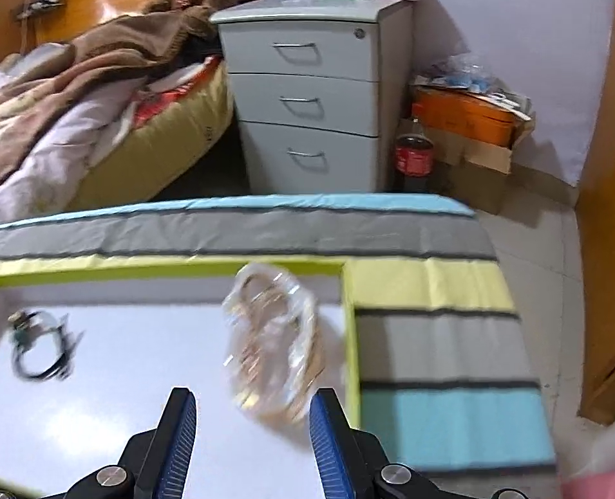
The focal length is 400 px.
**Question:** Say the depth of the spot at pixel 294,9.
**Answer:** 77.9 cm

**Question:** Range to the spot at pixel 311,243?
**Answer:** 29.4 cm

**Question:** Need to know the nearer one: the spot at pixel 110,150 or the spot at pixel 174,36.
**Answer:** the spot at pixel 110,150

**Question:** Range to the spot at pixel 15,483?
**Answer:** 15.2 cm

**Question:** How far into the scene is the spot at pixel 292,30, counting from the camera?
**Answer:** 79.5 cm

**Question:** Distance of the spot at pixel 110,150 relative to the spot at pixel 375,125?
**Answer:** 58.7 cm

